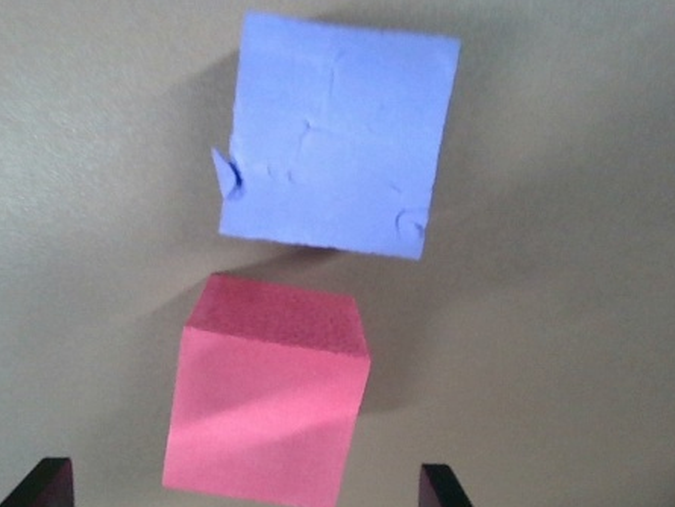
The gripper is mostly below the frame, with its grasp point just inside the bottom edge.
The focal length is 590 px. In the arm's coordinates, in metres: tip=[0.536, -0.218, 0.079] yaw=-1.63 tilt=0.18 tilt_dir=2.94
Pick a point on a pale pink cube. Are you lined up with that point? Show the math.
Pale pink cube: pixel (273, 360)
Where the gripper would land: (254, 440)
Gap right in the picture ≈ 0.006 m
Gap up in the picture ≈ 0.028 m
Picture right, in the arm's axes = (cos(yaw), sin(yaw)) = (cos(-1.63), sin(-1.63)) = (-0.059, -0.998)
Picture up, in the arm's axes = (-sin(yaw), cos(yaw)) = (0.998, -0.059)
Move = gap right * picture right + gap up * picture up = 0.006 * (-0.059, -0.998) + 0.028 * (0.998, -0.059) = (0.028, -0.008) m
New position = tip + move = (0.536, -0.218) + (0.028, -0.008) = (0.564, -0.226) m
Distance to move = sqrt(0.028^2 + (-0.008)^2) = 0.029 m
Lined up (within 0.02 m)? 0.029 >= 0.02, so no
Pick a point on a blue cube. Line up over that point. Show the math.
Blue cube: pixel (342, 107)
Where the gripper would land: (254, 440)
Gap right in the picture ≈ 0.028 m
Gap up in the picture ≈ 0.104 m
Picture right, in the arm's axes = (cos(yaw), sin(yaw)) = (cos(-1.63), sin(-1.63)) = (-0.059, -0.998)
Picture up, in the arm's axes = (-sin(yaw), cos(yaw)) = (0.998, -0.059)
Move = gap right * picture right + gap up * picture up = 0.028 * (-0.059, -0.998) + 0.104 * (0.998, -0.059) = (0.102, -0.034) m
New position = tip + move = (0.536, -0.218) + (0.102, -0.034) = (0.638, -0.252) m
Distance to move = sqrt(0.102^2 + (-0.034)^2) = 0.108 m
Lined up before the move (within 0.02 m)? 0.108 >= 0.02, so no
